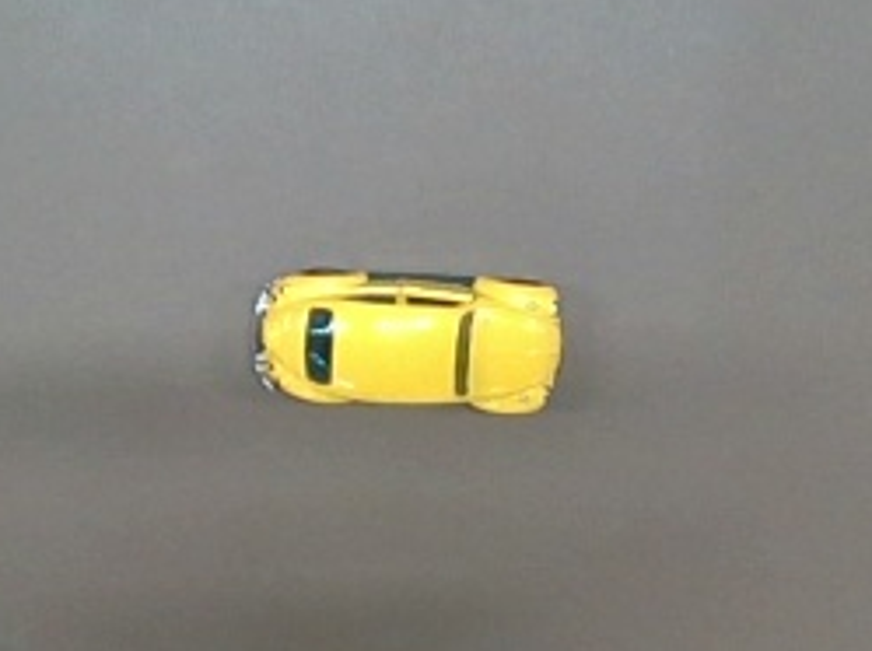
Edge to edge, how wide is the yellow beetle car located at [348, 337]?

0.045 metres

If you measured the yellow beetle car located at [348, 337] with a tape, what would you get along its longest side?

0.107 metres

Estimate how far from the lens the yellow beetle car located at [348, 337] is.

0.463 metres

